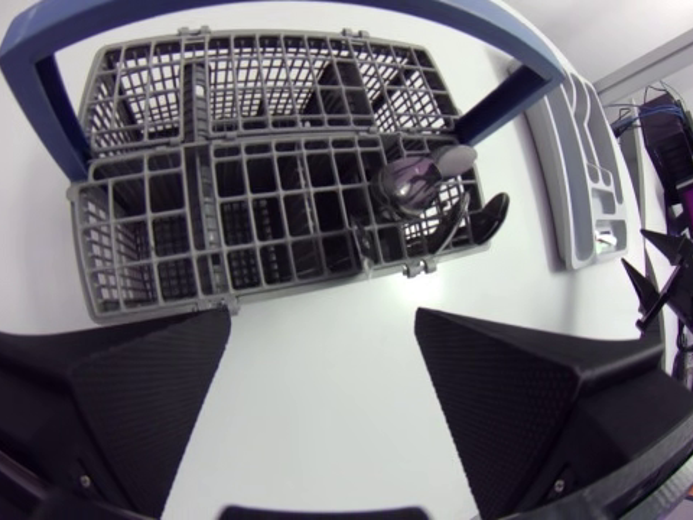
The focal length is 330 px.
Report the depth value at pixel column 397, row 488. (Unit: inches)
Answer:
10.8 inches
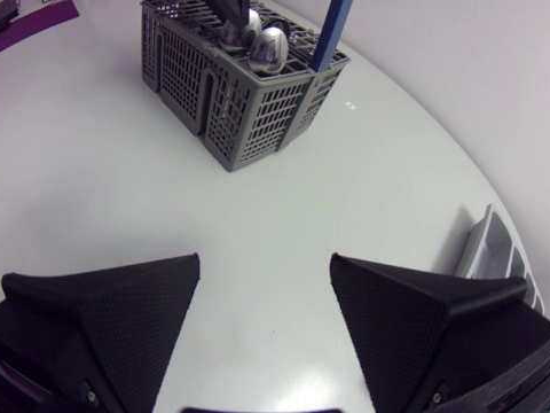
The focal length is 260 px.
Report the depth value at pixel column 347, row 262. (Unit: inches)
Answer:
3.7 inches
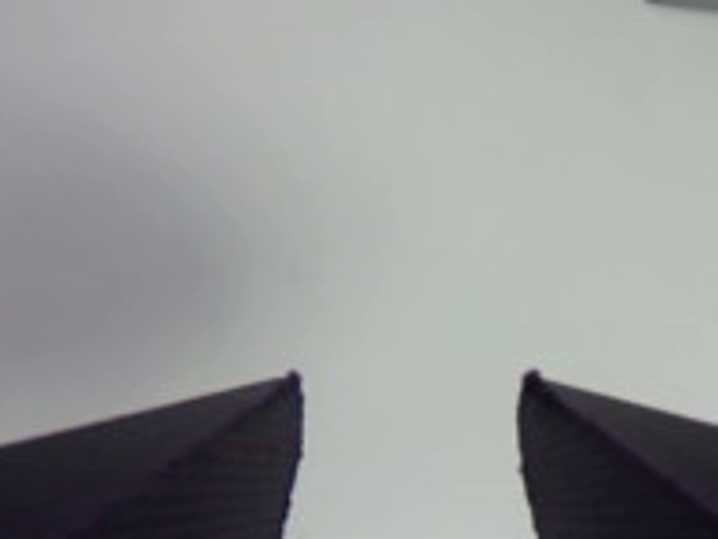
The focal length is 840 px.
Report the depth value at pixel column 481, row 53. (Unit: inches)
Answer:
9.1 inches
